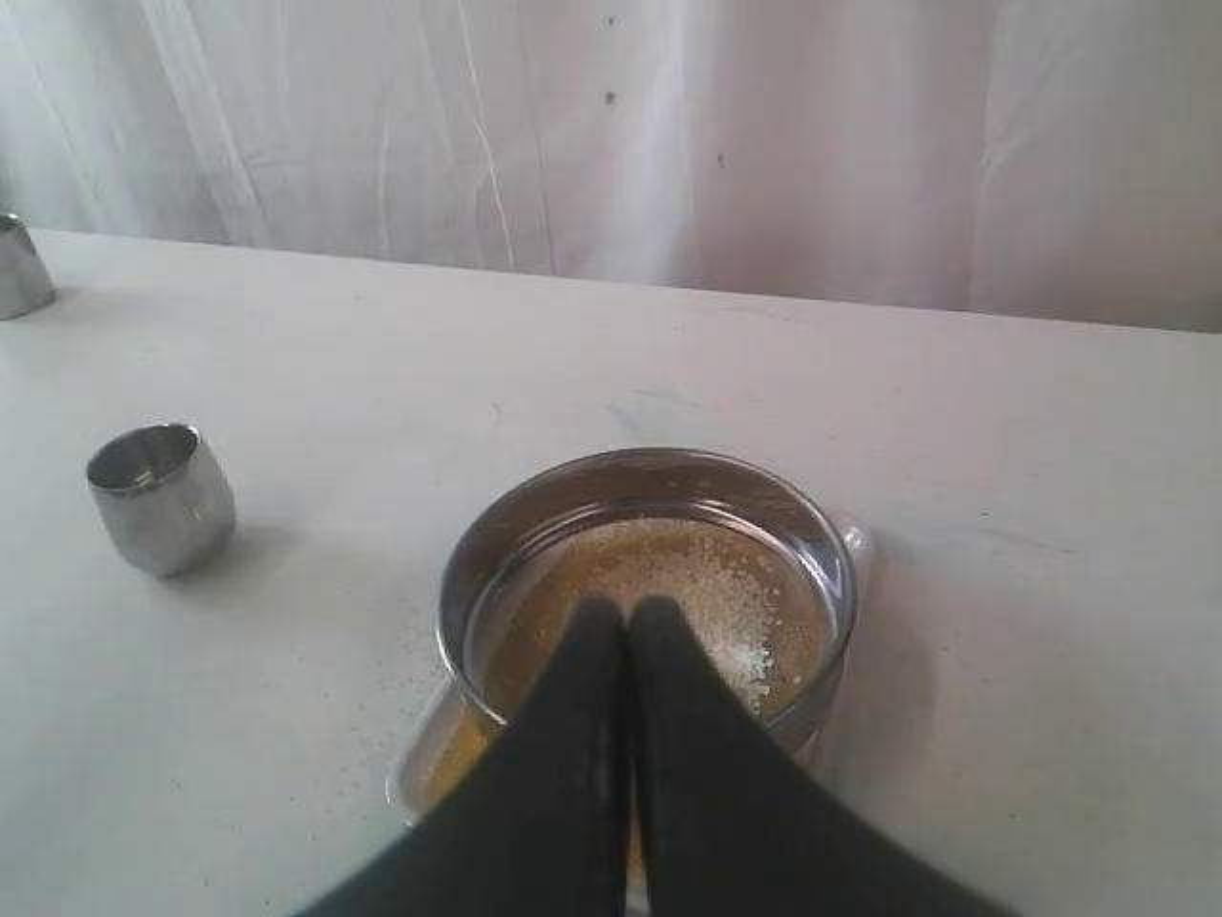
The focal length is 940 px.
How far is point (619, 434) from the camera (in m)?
0.656
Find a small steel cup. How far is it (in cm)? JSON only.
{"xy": [163, 495], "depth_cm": 53.8}
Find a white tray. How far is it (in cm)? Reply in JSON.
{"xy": [426, 744], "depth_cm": 45.9}
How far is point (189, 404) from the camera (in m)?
0.749
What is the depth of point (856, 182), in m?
0.770
